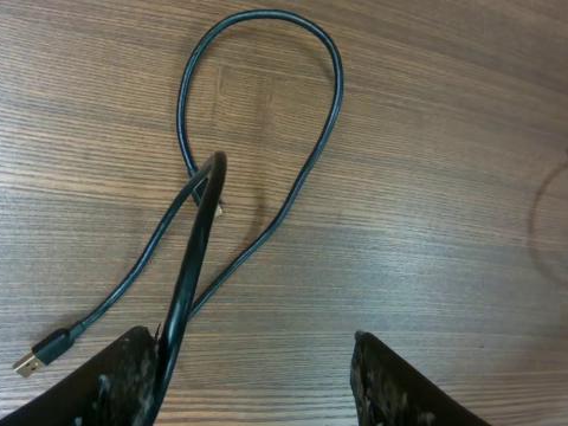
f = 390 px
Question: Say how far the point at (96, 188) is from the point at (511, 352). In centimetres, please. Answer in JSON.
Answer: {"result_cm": 38.4}

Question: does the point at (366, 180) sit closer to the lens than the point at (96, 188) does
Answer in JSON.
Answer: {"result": false}

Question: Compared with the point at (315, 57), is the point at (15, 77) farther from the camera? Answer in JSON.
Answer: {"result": false}

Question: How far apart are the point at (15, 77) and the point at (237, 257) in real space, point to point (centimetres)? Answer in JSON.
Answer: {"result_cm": 17.4}

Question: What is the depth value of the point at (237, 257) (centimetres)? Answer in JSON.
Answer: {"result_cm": 26.6}

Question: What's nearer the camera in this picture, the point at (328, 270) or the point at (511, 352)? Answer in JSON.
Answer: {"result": "point at (328, 270)"}

